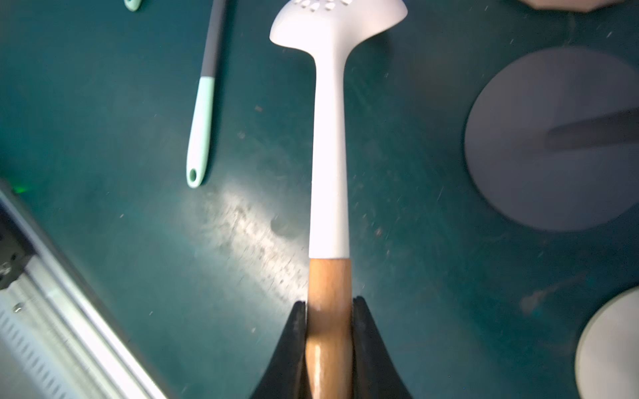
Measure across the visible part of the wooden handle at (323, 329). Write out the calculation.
Physical size: about 1.5 cm
Edge pixels: (307, 329), (350, 329)
Apparent size = 350 - 307 = 43 px
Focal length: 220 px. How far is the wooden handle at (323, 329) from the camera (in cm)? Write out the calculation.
Depth = focal length * physical size / apparent size = 220 * 1.5 / 43 = 7.7 cm
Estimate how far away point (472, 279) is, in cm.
19.9
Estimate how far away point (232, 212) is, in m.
0.238
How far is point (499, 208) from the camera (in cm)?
19.3
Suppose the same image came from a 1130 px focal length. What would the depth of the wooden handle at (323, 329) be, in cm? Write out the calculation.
Depth = focal length * physical size / apparent size = 1130 * 1.5 / 43 = 39.4 cm
